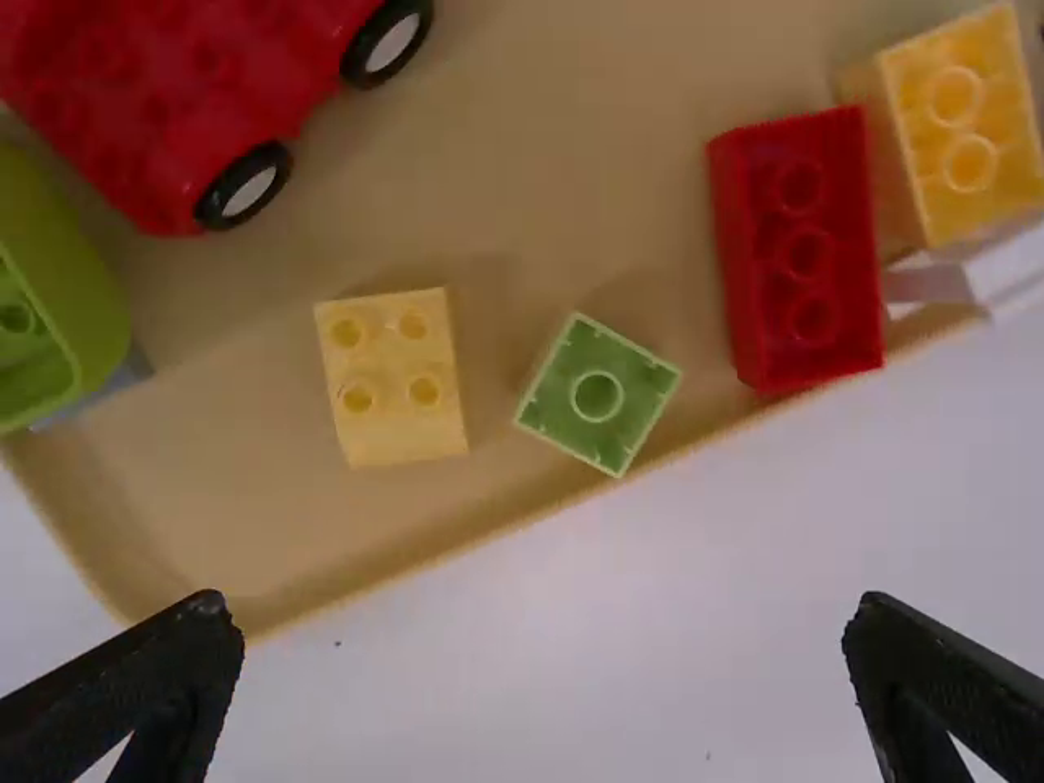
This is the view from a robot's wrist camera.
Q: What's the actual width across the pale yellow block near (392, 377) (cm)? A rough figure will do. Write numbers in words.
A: Three centimetres.
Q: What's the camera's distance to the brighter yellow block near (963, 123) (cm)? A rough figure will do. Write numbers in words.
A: Fifteen centimetres.
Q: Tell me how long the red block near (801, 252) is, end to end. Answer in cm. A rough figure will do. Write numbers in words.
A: Seven centimetres.
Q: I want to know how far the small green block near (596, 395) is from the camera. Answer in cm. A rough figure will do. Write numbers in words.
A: Seventeen centimetres.
